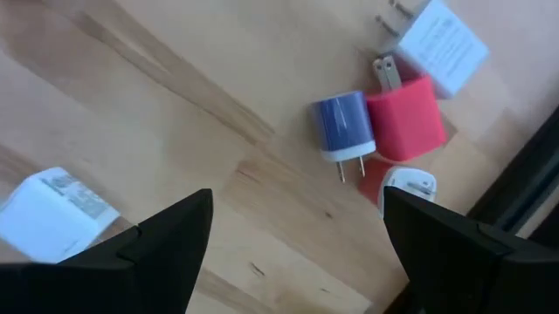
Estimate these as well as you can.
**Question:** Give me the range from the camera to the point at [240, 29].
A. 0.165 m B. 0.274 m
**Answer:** A. 0.165 m

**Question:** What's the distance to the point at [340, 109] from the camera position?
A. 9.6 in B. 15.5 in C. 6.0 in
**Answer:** C. 6.0 in

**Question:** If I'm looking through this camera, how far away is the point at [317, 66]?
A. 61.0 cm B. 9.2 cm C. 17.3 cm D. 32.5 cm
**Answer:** C. 17.3 cm

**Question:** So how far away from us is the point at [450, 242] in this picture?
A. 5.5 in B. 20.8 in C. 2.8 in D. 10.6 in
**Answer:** C. 2.8 in

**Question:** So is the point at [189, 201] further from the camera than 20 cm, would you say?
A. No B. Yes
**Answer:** A. No

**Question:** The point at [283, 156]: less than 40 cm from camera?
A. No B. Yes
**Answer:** B. Yes

